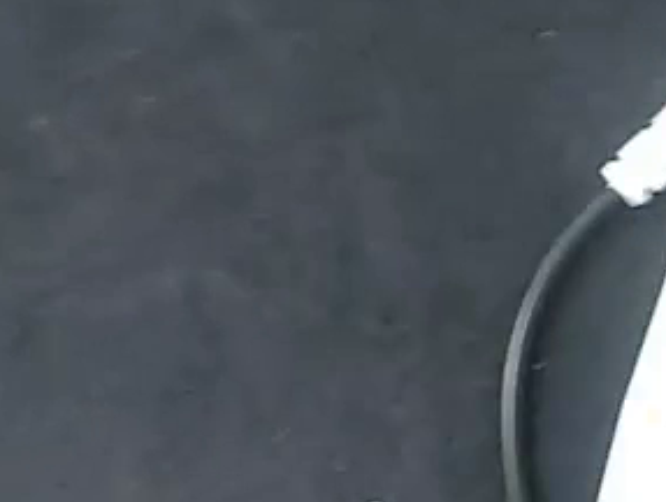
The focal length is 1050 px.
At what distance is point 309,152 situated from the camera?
0.190 meters

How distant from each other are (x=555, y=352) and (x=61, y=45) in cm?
10.6

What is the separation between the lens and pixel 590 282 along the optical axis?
17.5 centimetres

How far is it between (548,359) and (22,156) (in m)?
0.103

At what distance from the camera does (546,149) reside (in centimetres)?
18.0

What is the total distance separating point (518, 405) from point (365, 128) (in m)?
0.055

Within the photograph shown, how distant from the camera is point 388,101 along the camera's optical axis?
7.38 inches

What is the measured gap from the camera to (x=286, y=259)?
18.8 cm

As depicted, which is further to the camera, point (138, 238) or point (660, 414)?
point (138, 238)

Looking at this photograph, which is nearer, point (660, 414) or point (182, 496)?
point (660, 414)

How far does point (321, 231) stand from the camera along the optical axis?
0.616 ft

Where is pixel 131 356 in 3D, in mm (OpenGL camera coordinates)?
(-36, -19, -193)

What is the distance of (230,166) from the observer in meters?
0.193

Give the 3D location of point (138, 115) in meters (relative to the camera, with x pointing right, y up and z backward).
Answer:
(-0.035, 0.024, -0.199)

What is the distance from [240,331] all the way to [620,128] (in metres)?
0.075

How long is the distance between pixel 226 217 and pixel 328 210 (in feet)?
0.061

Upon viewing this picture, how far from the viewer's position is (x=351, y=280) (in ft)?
0.607

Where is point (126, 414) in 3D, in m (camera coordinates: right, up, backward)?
(-0.037, -0.029, -0.191)

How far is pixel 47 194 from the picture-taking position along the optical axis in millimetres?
201

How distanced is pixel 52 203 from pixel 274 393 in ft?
0.178
